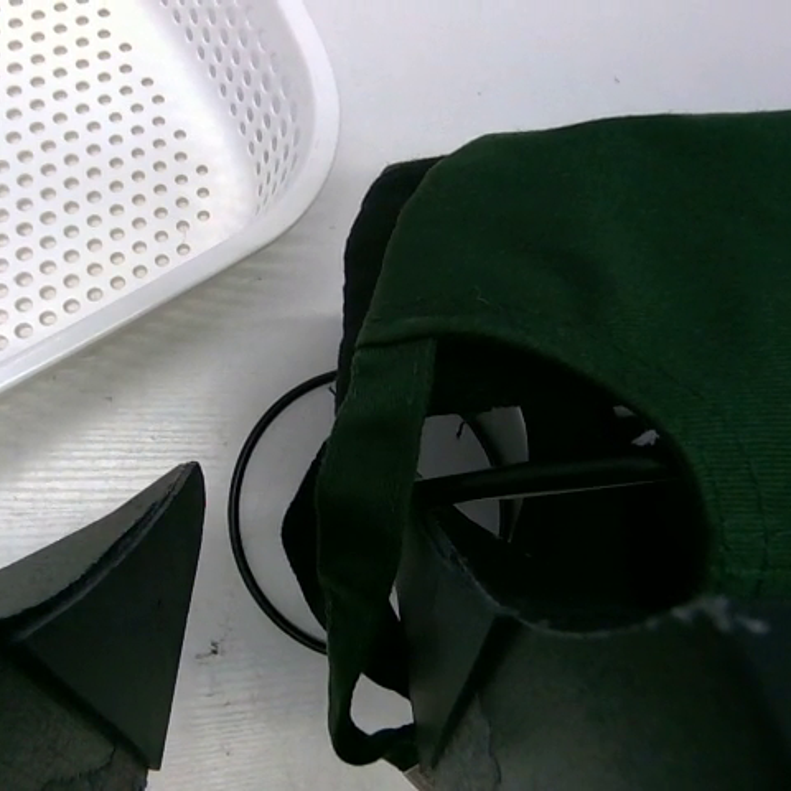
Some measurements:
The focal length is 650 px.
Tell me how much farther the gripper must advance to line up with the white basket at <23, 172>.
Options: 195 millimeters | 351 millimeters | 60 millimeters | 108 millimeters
195 millimeters
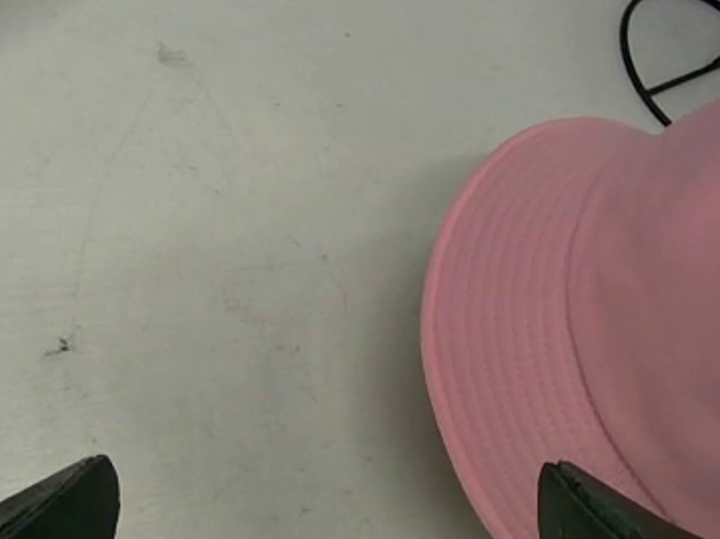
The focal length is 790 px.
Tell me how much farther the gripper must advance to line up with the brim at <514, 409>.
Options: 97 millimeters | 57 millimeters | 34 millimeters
97 millimeters
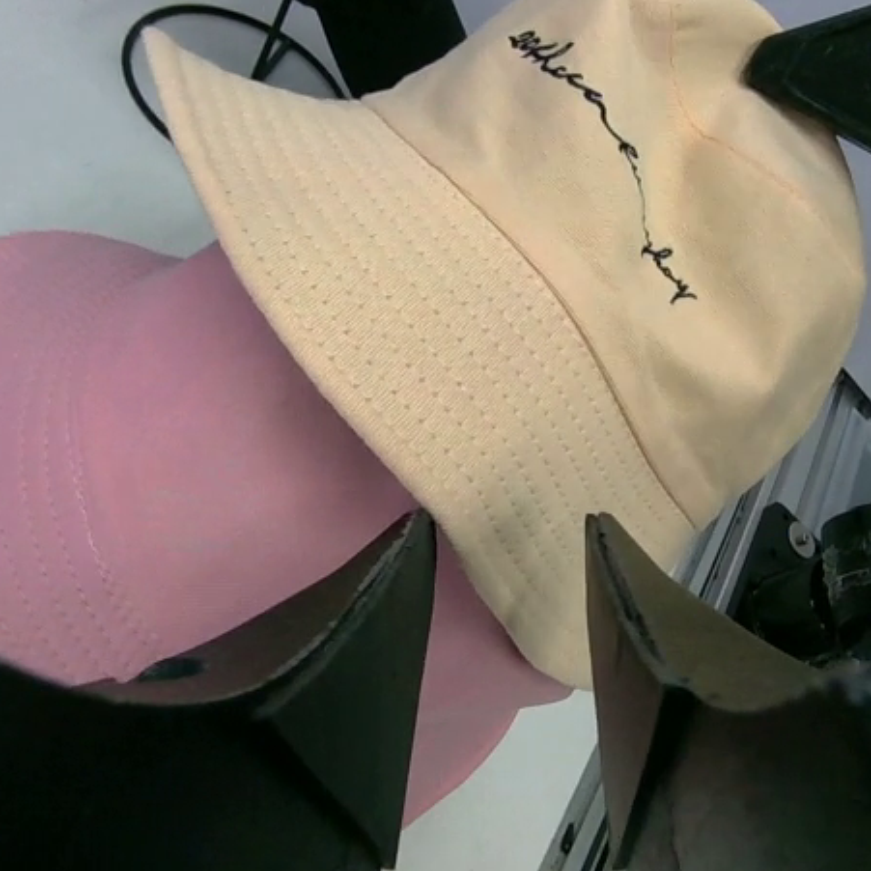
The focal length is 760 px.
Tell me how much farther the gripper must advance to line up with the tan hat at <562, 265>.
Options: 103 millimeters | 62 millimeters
62 millimeters
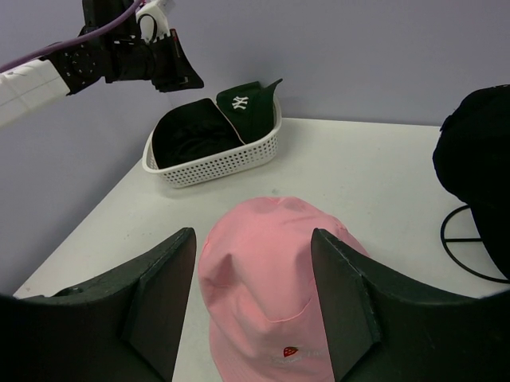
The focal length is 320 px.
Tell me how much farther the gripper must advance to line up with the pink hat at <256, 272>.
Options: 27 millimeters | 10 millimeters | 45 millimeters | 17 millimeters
45 millimeters
